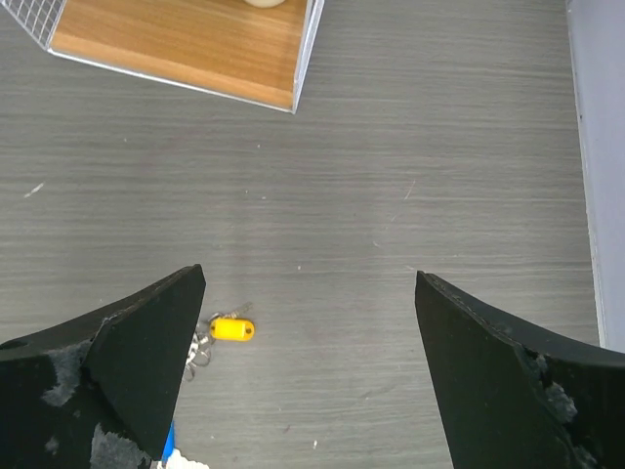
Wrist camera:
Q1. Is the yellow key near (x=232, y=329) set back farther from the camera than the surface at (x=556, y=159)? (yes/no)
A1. no

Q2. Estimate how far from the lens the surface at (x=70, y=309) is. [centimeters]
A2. roughly 40.9 cm

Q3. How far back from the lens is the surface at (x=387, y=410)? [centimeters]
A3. roughly 42.8 cm

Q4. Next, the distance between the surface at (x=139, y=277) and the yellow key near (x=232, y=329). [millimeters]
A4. roughly 119 mm

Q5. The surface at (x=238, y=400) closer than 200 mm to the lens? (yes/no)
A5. no

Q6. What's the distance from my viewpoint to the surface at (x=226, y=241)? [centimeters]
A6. roughly 43.7 cm

